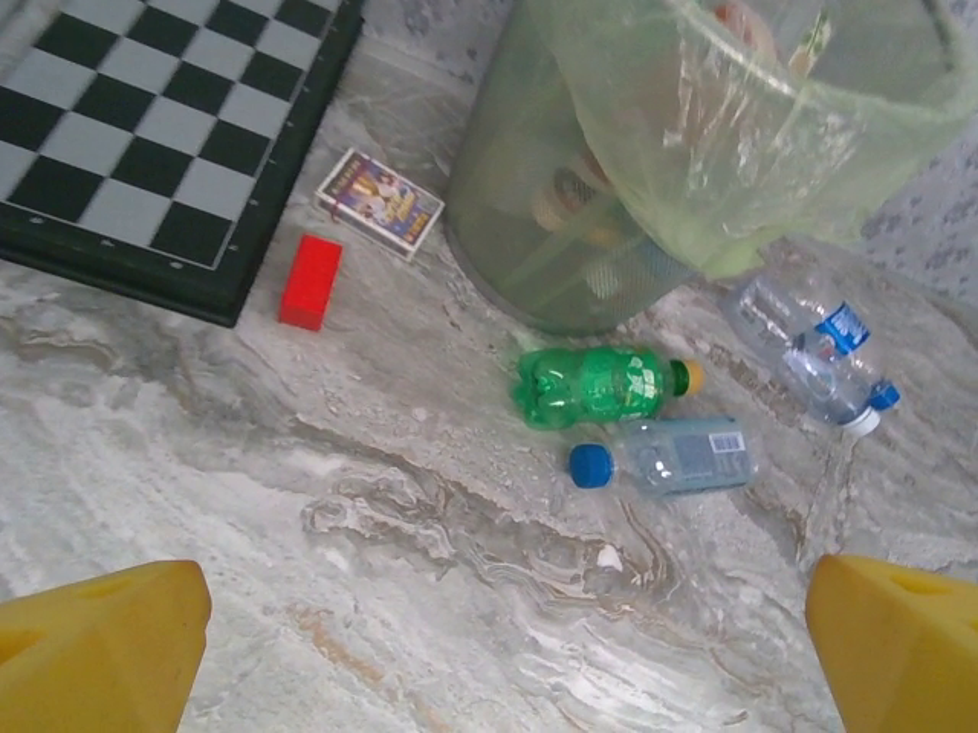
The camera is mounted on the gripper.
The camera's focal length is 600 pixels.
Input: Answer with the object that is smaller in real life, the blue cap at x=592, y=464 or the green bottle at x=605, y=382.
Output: blue cap
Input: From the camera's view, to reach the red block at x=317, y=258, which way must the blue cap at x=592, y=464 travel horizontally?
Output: left
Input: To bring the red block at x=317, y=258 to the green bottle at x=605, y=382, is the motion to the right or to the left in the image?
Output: right
